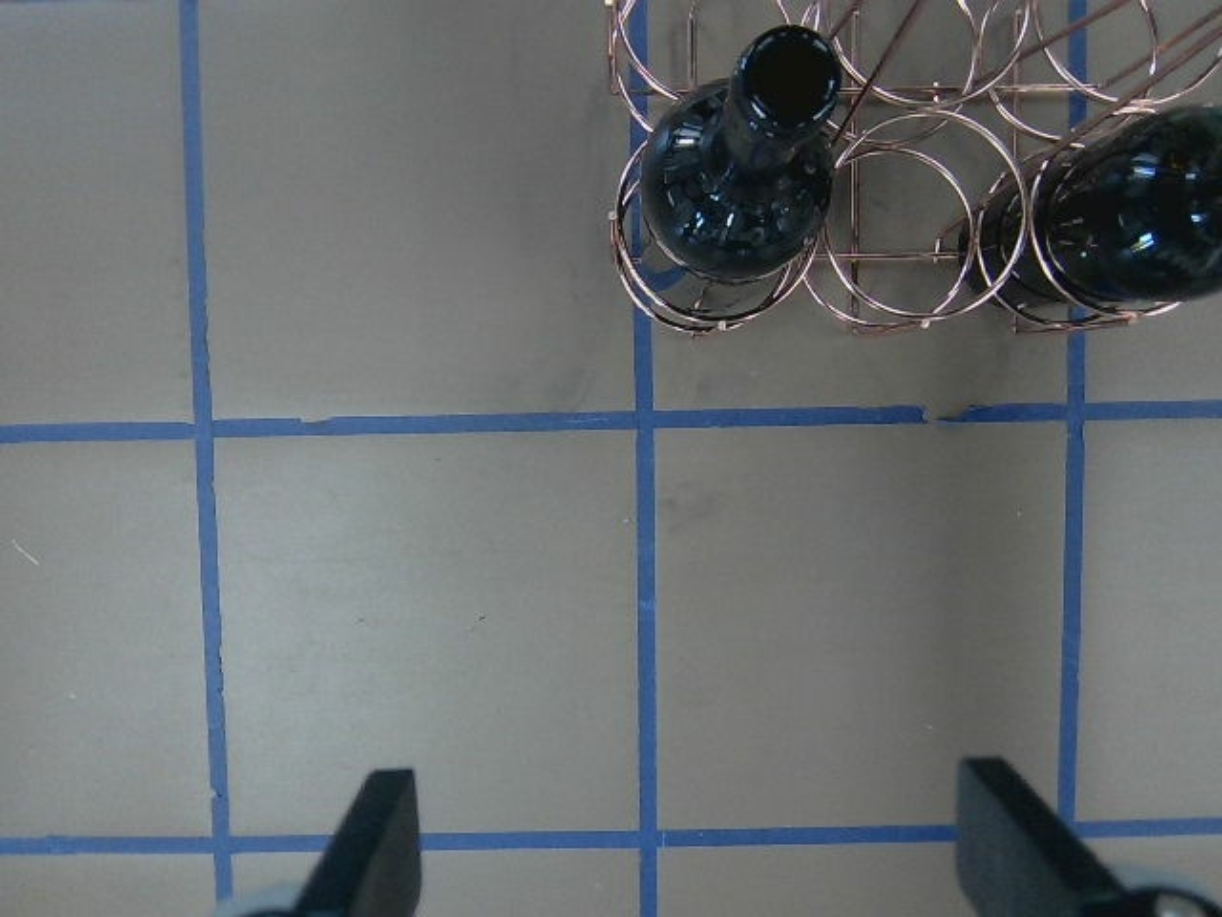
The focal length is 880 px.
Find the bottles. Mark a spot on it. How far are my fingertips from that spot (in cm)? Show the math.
Where the fingertips would meet: pixel (682, 785), depth ≈ 16.0 cm
Bottles: pixel (736, 191), depth ≈ 29.8 cm
Forward = object depth - fingertip depth = 29.8 - 16.0 = 13.8 cm
Right of the fingertips ≈ 2.7 cm
Down from the fingertips ≈ -14.8 cm
Straight-line distance = sqrt(forward^2 + right^2 + down^2) = sqrt(13.8^2 + 2.7^2 + (-14.8)^2) = 20.4 cm
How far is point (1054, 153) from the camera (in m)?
0.376
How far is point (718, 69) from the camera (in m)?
0.473
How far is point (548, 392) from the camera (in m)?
0.486
